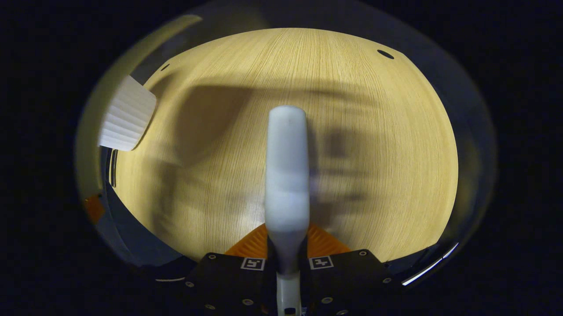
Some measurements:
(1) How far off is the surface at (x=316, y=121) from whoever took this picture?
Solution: about 6.6 inches
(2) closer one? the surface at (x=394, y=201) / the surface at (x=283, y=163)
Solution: the surface at (x=283, y=163)
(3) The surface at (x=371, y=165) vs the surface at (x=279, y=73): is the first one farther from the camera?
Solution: no
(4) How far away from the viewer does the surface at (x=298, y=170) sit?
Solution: about 4.2 inches
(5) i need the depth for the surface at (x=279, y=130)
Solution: about 4.4 inches
